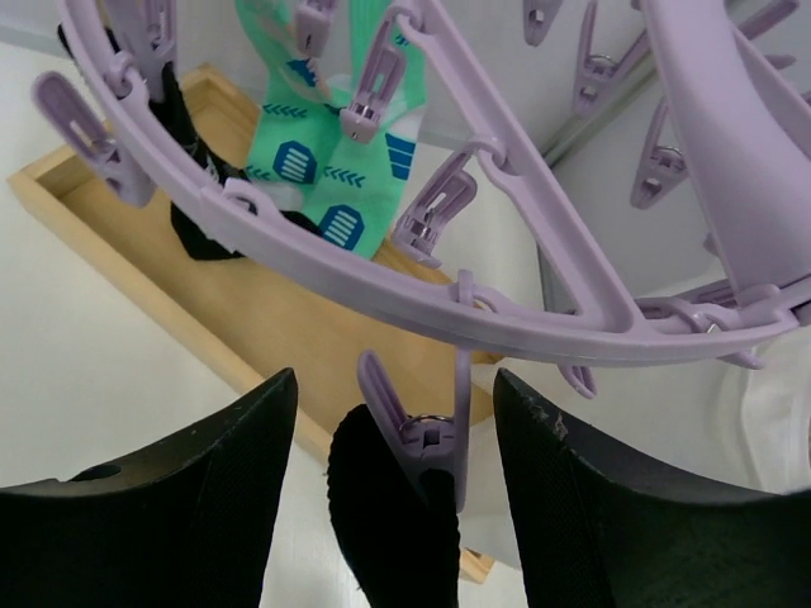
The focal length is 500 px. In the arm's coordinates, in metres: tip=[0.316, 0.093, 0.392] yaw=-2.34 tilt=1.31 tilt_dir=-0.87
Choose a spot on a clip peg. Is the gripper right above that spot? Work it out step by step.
Clip peg: at (539, 25)
Going straight down, the gripper lands at: (393, 375)
Error right in the picture ≈ 0.080 m
Error up in the picture ≈ 0.197 m
Picture right, in the arm's axes = (cos(yaw), sin(yaw)) = (cos(-2.34), sin(-2.34)) = (-0.696, -0.718)
Picture up, in the arm's axes = (-sin(yaw), cos(yaw)) = (0.718, -0.696)
Move = error right × picture right + error up × picture up = 0.080 × (-0.696, -0.718) + 0.197 × (0.718, -0.696) = (0.086, -0.195) m
Target = tip + move = (0.316, 0.093) + (0.086, -0.195) = (0.402, -0.102) m
Length of the move = √(0.086² + (-0.195)²) = 0.213 m
Lined up (within 0.02 m)? 0.213 ≥ 0.02, so no
